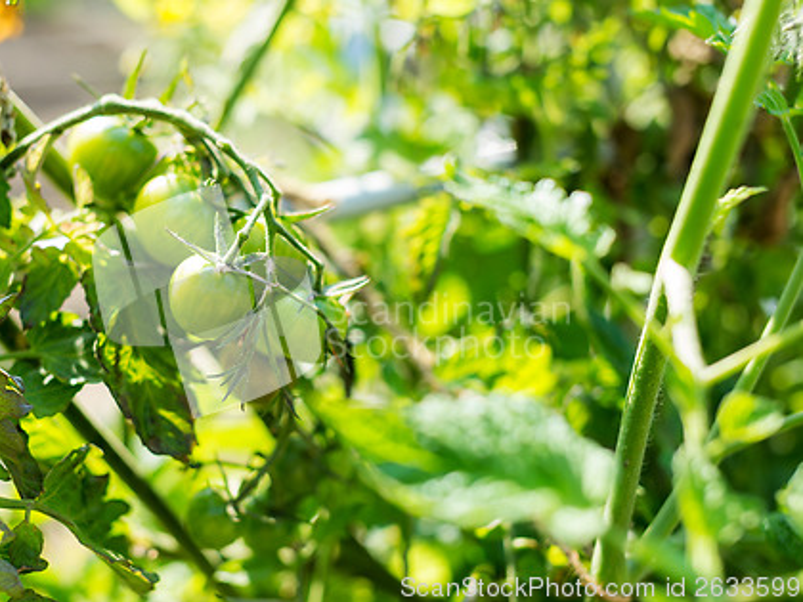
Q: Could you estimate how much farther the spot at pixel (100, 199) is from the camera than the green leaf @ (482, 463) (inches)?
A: Roughly 7.4 inches farther from the camera.
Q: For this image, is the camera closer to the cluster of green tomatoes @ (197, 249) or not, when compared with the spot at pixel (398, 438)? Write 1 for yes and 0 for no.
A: 0
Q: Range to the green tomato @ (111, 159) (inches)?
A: It's roughly 23.7 inches from the lens.
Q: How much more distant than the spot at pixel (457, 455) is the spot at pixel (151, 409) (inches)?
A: by 6.1 inches
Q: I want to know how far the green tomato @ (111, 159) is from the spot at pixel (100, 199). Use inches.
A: It comes to 1.1 inches.
